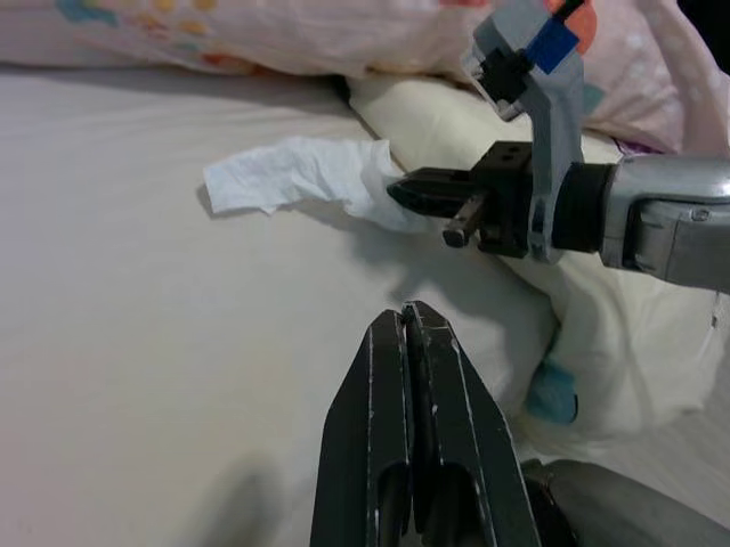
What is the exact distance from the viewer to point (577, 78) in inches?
8.49

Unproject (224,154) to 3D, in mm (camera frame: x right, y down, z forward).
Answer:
(-102, -82, 331)

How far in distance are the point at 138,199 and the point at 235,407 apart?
151mm

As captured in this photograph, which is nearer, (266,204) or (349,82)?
(266,204)

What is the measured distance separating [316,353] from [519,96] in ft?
0.525

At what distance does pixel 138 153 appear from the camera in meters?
0.316

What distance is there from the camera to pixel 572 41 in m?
0.201

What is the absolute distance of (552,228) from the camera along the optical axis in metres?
0.248

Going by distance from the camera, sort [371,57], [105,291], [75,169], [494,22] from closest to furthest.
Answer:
1. [494,22]
2. [105,291]
3. [75,169]
4. [371,57]

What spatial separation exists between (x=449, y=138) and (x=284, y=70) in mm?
152

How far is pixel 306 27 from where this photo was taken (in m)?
0.336

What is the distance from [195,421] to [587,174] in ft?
0.742

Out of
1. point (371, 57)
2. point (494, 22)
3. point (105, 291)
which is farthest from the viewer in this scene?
point (371, 57)

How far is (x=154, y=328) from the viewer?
23.7cm

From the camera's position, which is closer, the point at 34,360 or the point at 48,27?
the point at 34,360

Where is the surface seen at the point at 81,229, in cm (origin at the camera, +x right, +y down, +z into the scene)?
(-16.3, -2.3, 26.6)

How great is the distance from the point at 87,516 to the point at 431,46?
364mm

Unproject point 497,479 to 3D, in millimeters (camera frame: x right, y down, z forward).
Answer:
(18, 29, 64)

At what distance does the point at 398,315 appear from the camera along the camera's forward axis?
0.329ft

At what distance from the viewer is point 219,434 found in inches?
8.34

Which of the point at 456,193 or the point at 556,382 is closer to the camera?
the point at 456,193

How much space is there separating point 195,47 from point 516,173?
25.5 cm

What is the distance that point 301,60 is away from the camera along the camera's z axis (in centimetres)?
37.3
